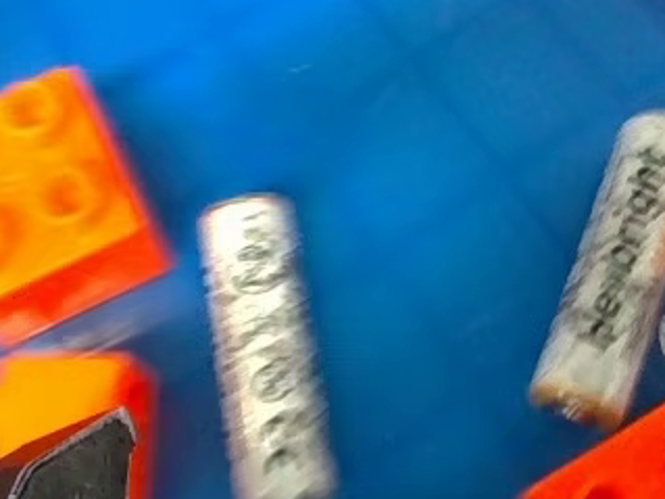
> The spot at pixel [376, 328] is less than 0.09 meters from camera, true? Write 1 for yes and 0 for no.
0
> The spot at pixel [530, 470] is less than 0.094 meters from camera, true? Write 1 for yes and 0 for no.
0
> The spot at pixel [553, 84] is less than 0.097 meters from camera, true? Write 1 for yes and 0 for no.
0
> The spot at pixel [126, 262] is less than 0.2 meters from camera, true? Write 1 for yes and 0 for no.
1
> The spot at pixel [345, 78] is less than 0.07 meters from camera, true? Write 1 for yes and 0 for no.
0
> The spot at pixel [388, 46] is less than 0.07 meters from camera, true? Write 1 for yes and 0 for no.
0
